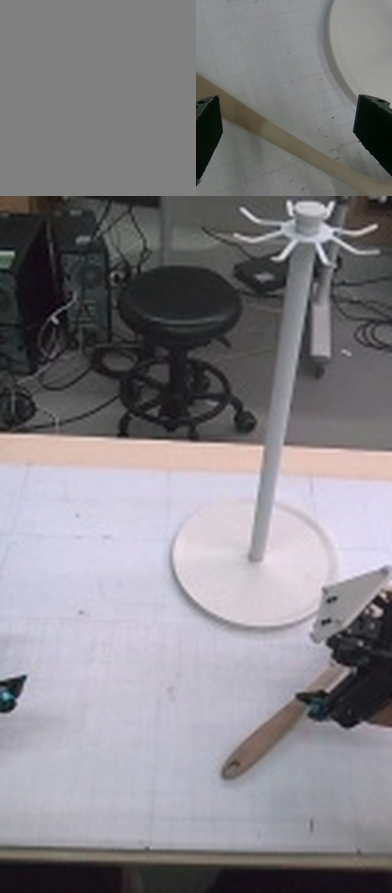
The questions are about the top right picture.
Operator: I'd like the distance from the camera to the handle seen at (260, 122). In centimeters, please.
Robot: 16.1 cm
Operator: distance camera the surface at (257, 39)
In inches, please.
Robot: 7.1 in
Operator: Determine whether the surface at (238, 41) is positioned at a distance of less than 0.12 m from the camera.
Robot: No
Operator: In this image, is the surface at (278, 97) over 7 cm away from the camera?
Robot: Yes
